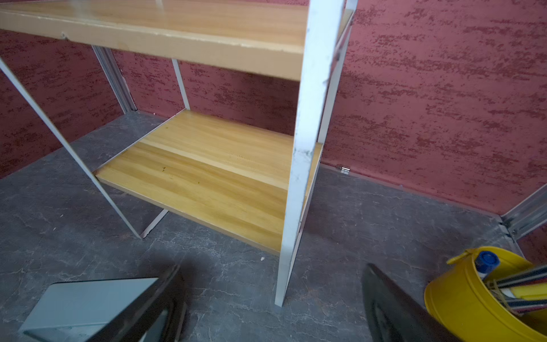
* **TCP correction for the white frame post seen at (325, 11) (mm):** right 19, up 104
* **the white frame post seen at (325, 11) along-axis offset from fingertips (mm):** 24
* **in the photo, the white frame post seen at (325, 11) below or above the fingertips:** above
